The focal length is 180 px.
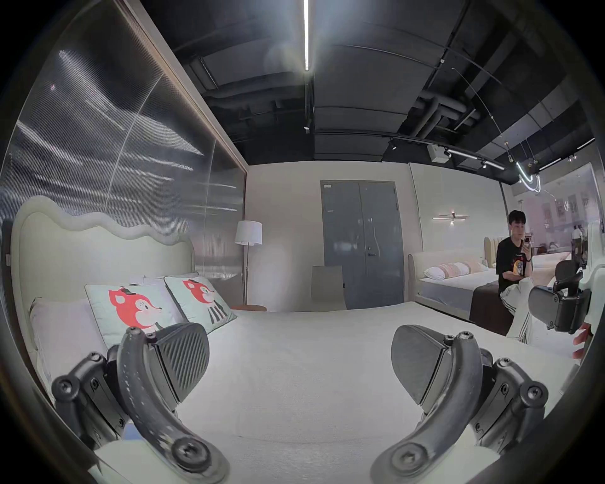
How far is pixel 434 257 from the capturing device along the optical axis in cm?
262.3

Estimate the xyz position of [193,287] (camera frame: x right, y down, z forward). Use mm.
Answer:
(-674, 280, 954)

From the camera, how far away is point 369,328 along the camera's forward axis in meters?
0.899

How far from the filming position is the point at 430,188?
2968mm

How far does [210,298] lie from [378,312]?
1172mm

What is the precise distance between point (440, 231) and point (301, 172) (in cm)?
296.5

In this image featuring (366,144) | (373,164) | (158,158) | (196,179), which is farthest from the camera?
(373,164)

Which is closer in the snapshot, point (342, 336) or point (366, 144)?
point (342, 336)

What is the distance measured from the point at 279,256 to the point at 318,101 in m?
2.373

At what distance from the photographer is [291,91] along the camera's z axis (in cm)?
220.1

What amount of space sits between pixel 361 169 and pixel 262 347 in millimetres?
3265

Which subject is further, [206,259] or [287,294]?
[287,294]

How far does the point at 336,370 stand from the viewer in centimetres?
53.4

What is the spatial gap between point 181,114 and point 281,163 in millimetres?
2147

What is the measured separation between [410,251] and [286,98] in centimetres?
343.9

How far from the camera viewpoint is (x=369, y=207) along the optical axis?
300.5 centimetres

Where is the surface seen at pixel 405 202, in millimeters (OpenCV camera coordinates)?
(1942, -739, 2979)

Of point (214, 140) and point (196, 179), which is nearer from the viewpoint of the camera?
point (196, 179)

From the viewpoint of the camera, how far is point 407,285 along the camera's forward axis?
2.809m

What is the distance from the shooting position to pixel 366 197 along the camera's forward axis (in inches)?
119.21

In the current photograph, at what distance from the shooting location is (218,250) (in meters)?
2.116

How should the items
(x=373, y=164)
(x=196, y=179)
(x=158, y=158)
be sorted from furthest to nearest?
1. (x=373, y=164)
2. (x=196, y=179)
3. (x=158, y=158)

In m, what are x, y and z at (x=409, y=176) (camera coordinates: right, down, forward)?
(2.138, -1.310, 3.034)
